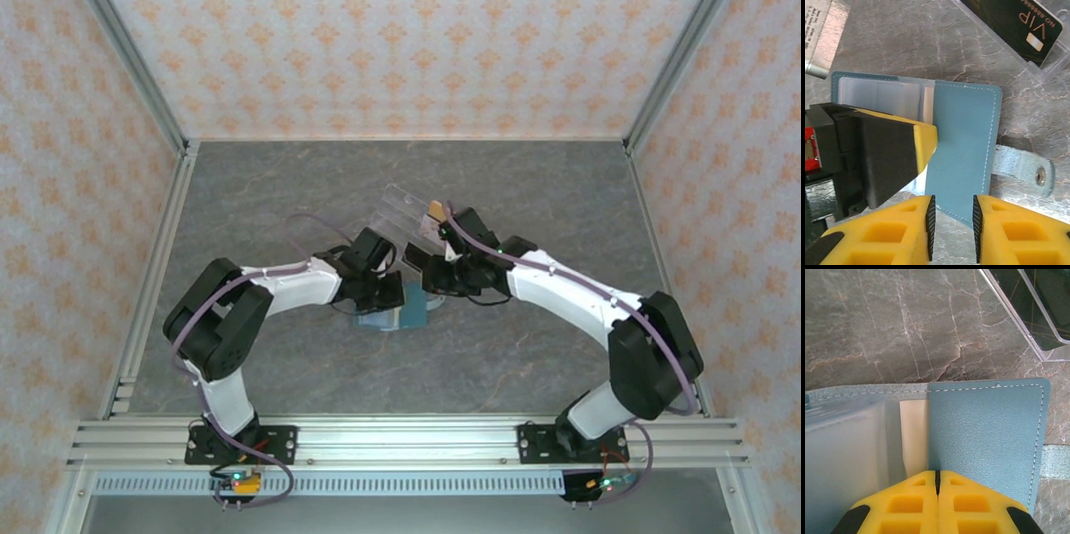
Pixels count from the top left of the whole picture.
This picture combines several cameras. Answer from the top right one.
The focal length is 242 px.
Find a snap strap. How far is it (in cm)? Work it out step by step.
Location: (1025, 169)
Endpoints: (994, 156), (1054, 181)
Size in the image = √((1054 − 994)² + (181 − 156)²) = 65 px
Real size ≈ 4.3 cm
Depth = focal length × real size / size in the image = 242 × 4.3 / 65 = 16.0 cm
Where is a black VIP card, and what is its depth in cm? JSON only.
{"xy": [1006, 12], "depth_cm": 14.2}
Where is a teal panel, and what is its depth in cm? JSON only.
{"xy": [961, 148], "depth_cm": 18.3}
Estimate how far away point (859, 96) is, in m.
0.201
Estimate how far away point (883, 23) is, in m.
0.220
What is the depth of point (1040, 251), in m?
0.057
